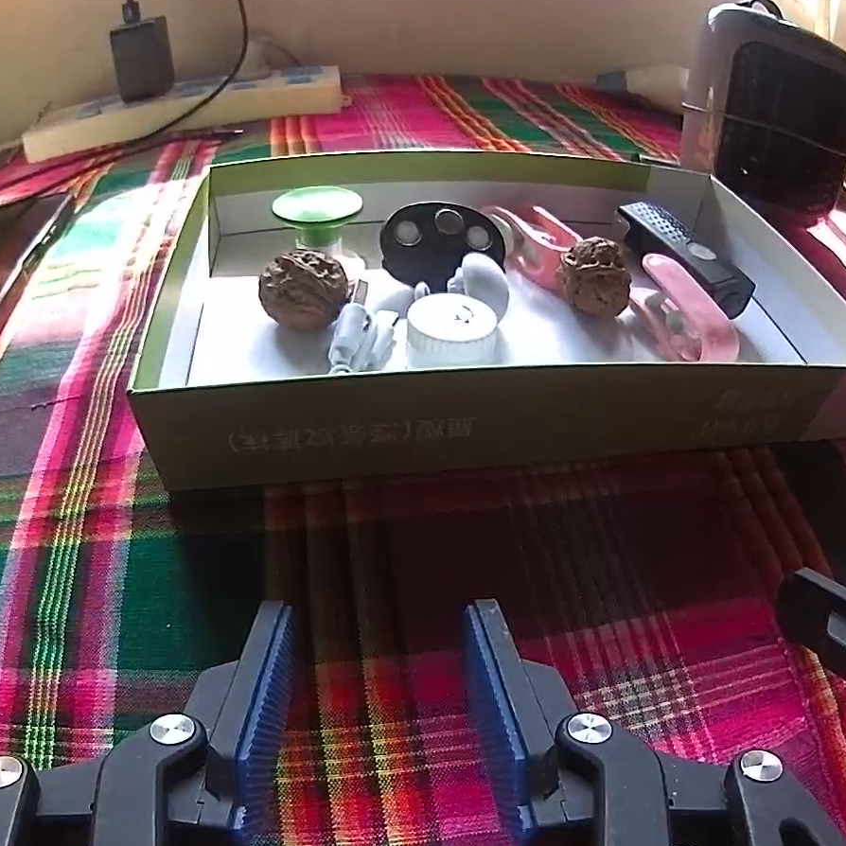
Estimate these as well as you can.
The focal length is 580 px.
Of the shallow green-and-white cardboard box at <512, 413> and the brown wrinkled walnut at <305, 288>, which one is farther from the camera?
brown wrinkled walnut
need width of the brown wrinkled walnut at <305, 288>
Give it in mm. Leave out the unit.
30
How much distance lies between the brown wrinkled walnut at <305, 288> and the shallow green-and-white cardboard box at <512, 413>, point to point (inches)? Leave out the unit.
3.1
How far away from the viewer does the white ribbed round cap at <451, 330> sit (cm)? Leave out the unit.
16.2
